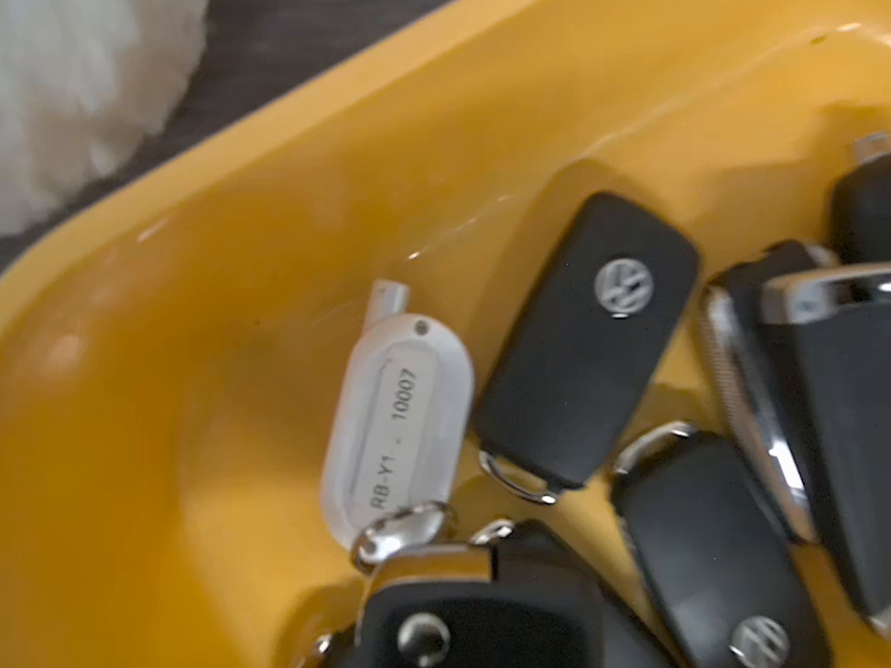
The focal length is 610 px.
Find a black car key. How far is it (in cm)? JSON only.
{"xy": [600, 316], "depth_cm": 14.0}
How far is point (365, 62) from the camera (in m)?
0.091
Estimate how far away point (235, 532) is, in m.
0.148
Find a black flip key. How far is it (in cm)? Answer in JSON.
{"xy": [874, 331], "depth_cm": 13.3}
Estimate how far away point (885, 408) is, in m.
0.137
